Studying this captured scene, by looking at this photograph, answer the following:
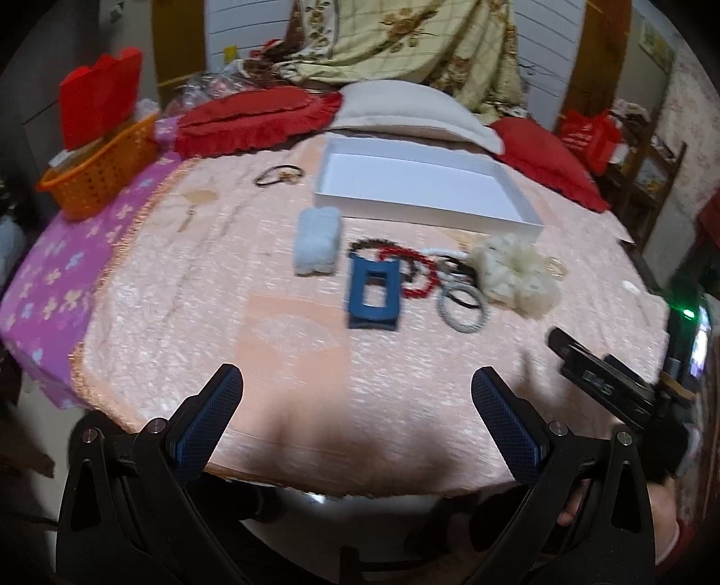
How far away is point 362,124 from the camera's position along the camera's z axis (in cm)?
50.6

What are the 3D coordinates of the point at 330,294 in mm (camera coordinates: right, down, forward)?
(-25, 0, 269)

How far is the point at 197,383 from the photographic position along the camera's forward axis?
199mm

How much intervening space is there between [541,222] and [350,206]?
28.9 cm

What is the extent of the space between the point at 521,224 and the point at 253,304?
361 mm

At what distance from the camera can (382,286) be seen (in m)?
0.281

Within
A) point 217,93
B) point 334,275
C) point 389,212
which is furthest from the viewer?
point 217,93

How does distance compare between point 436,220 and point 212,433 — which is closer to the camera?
point 212,433

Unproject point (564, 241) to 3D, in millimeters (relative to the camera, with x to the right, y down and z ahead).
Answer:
(359, -92, 374)

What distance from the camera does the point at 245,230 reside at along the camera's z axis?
320 mm

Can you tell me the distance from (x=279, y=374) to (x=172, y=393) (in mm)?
101

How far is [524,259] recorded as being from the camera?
0.285 meters

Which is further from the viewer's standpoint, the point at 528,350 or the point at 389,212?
the point at 389,212

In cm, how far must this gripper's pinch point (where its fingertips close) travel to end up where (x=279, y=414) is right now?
10.4

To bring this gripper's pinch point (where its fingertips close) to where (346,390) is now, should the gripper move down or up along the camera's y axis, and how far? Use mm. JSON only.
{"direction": "down", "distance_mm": 41}

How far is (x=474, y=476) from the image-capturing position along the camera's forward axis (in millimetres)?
170

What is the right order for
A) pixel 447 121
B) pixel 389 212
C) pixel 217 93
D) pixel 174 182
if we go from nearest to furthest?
pixel 389 212
pixel 174 182
pixel 447 121
pixel 217 93

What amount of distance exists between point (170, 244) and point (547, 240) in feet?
1.834

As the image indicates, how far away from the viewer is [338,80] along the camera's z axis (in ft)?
2.461

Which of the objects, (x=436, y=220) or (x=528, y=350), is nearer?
(x=528, y=350)

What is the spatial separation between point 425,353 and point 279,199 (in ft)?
0.917

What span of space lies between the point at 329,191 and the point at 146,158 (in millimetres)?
477

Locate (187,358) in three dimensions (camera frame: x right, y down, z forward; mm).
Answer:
(-151, 57, 212)

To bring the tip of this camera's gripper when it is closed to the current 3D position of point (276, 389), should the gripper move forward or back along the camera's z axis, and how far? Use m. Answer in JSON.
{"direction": "forward", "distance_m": 0.076}

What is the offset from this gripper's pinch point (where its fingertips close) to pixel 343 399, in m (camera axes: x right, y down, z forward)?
(-0.010, 0.047, 0.076)

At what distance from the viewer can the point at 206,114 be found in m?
0.431

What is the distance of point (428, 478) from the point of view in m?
0.171
